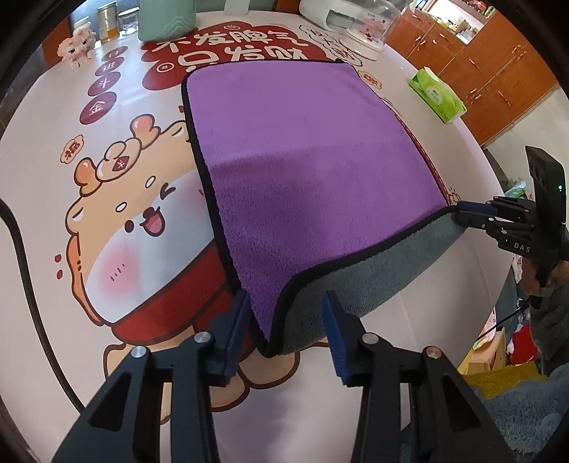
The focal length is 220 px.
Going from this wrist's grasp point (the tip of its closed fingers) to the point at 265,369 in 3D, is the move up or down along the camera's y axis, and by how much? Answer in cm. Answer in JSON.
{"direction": "down", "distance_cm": 5.6}

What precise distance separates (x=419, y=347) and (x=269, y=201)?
203 millimetres

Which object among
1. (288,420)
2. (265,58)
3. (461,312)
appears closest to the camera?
(288,420)

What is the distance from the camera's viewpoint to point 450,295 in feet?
0.659

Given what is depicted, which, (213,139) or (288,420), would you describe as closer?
(288,420)

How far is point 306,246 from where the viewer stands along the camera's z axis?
0.542ft

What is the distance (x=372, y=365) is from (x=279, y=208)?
0.132 m

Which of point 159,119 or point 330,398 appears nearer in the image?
point 330,398

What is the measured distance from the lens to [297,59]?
10.11 inches

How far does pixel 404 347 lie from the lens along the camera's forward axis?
166mm

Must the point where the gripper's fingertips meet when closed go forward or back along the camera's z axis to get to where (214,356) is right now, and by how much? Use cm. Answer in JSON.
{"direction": "back", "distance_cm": 6.1}

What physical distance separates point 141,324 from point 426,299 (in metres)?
0.258

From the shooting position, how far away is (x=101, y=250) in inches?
4.98

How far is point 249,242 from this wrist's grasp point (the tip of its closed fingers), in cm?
4.9

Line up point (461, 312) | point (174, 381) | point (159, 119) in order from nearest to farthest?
point (174, 381) → point (159, 119) → point (461, 312)

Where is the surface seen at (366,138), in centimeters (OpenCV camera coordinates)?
(9.9, -12.2, 22.6)

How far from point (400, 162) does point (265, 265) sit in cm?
21.1

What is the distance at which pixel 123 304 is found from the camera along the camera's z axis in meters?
0.122

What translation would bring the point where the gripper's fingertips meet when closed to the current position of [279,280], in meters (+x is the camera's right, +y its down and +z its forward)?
(-0.002, -0.007, 0.022)

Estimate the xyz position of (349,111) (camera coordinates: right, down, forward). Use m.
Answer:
(0.086, -0.167, 0.236)

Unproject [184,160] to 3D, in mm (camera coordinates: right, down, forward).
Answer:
(-85, -70, 165)

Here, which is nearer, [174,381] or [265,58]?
[174,381]

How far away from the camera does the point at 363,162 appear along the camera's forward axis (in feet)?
0.692

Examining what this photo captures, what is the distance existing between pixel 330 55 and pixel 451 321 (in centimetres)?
47.9

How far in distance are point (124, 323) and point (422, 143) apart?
16.98 inches

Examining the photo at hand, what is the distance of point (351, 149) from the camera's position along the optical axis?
21.3 cm

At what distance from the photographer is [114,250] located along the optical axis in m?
0.130
